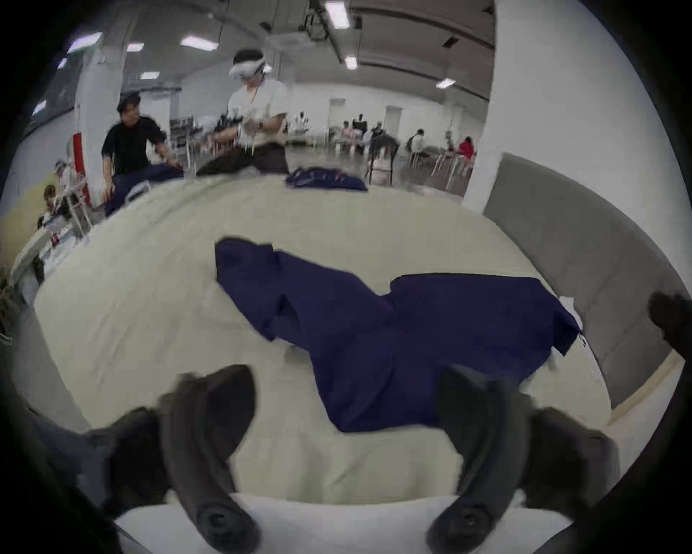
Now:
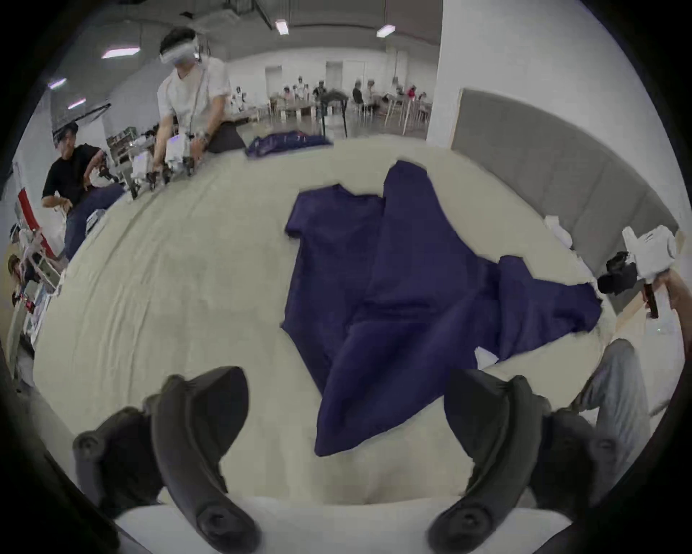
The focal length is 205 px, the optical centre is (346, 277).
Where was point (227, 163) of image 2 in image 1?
[267, 185]
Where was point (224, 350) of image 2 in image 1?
[206, 352]
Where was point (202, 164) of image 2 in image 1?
[246, 178]
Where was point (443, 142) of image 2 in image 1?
[477, 206]
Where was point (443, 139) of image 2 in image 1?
[477, 202]
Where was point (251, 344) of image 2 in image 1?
[228, 356]
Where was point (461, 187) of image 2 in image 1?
[478, 256]
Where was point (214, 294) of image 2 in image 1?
[214, 303]
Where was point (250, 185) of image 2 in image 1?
[279, 213]
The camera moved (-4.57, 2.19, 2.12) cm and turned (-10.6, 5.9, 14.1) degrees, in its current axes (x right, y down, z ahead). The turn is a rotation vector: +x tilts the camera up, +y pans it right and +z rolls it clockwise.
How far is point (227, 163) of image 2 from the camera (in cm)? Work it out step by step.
Same point in image 1: (267, 185)
Lens distortion: too large to triangulate
Depth by eye ≈ 63.3 cm
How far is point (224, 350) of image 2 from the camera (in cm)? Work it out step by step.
Same point in image 1: (206, 352)
Lens distortion: too large to triangulate
Depth by eye ≈ 20.9 cm
